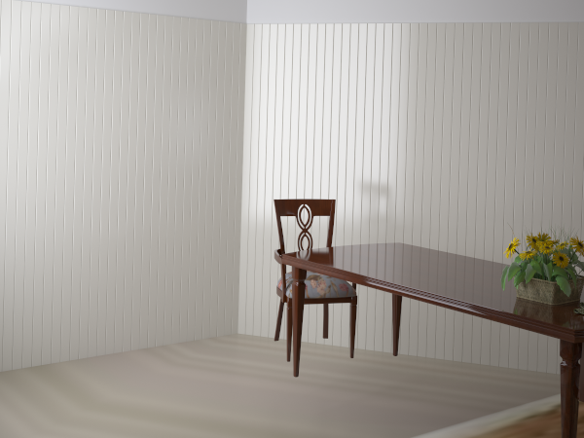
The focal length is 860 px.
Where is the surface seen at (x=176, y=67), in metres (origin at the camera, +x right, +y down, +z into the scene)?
(-0.68, -0.90, 5.06)

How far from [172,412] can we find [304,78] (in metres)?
2.14

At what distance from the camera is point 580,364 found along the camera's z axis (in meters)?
2.91

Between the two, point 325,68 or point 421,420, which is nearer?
point 421,420

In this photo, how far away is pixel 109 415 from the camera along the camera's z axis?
409 cm

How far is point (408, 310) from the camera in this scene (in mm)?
5130

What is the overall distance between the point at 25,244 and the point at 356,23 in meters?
2.25

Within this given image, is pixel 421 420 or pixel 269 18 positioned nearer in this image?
pixel 421 420

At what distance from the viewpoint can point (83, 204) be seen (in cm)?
483

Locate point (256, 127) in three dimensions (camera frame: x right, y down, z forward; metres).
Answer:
(-0.22, -0.57, 5.36)

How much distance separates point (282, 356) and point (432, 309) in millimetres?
910

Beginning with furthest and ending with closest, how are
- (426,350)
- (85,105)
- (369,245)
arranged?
(426,350), (85,105), (369,245)

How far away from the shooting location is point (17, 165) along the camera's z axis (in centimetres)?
458

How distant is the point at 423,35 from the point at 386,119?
537 mm

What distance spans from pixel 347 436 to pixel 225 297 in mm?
1770

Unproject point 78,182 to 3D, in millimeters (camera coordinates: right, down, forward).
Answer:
(-1178, -205, 4794)

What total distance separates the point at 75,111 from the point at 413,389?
234 centimetres

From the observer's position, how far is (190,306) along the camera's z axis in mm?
5323

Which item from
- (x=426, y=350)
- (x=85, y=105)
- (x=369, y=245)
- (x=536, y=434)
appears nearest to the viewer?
(x=536, y=434)

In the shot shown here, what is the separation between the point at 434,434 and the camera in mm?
3935

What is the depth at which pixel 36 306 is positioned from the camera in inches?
187

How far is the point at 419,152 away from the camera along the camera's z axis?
5.00 meters

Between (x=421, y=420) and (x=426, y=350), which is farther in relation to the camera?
(x=426, y=350)
